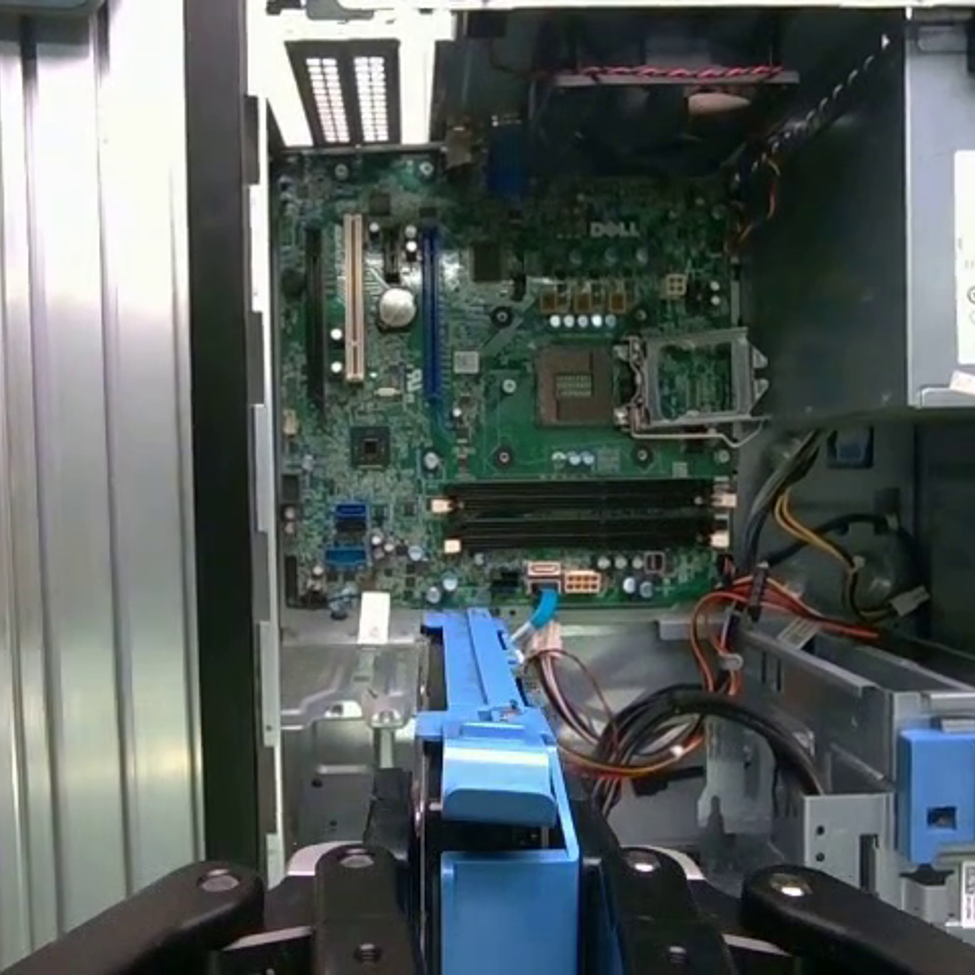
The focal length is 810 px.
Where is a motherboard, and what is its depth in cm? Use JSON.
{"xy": [518, 380], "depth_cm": 43.3}
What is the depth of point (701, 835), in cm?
45.7
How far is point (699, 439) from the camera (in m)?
0.429
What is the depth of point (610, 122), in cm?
32.0
